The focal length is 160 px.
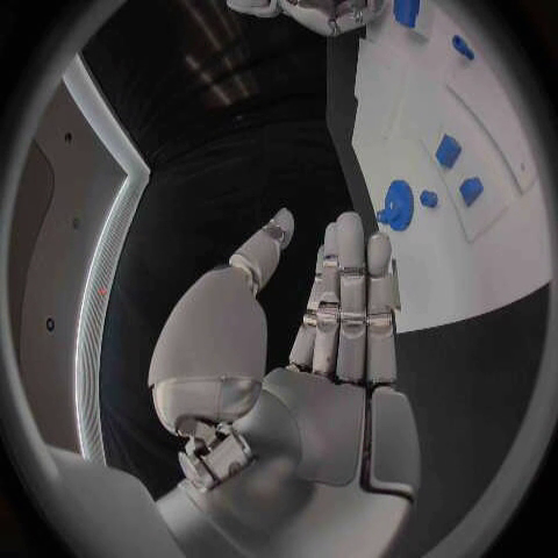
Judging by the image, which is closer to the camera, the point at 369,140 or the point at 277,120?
the point at 369,140

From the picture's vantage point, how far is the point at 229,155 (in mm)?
1031

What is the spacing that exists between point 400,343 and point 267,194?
2.812 feet

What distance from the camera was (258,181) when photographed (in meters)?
0.918

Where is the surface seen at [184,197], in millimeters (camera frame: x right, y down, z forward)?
(-787, -526, 1051)

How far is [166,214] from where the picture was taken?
1043 mm

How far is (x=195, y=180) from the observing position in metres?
1.065

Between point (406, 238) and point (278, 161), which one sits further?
point (278, 161)

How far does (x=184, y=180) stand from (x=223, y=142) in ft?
1.408

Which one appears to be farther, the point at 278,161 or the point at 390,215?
the point at 278,161

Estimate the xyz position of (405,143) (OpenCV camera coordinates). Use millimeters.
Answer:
(170, -149, 145)

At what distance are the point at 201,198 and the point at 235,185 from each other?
281 millimetres

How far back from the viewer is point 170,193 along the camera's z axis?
1.099 metres

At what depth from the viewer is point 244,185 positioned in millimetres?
941

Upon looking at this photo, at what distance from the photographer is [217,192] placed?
0.984m

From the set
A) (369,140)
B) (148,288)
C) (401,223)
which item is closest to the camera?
(401,223)

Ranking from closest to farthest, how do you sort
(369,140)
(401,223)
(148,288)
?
1. (401,223)
2. (369,140)
3. (148,288)

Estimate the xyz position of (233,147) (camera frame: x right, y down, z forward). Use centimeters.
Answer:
(-38.8, -83.5, 104.0)

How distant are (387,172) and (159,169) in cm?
201.2

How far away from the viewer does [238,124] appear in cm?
103.5

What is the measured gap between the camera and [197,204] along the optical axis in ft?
3.291

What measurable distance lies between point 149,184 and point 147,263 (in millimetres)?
879

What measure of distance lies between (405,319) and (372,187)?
223mm
